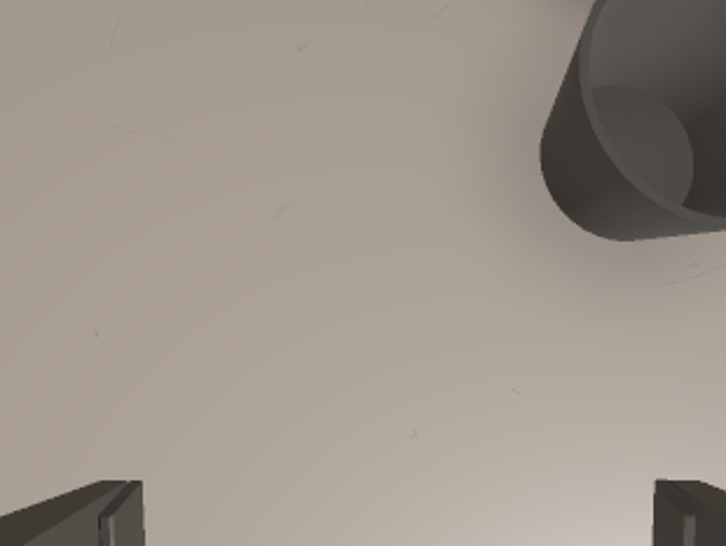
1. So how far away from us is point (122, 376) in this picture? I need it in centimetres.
29.2 centimetres
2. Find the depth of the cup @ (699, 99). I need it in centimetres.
32.0 centimetres
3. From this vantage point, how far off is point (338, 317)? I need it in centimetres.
30.5 centimetres
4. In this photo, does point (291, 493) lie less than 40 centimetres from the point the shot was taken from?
Yes
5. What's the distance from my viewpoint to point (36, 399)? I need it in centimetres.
28.7 centimetres
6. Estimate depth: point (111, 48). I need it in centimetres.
31.3 centimetres
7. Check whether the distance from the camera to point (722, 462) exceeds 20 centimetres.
Yes
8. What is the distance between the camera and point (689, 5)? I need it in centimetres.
28.8 centimetres
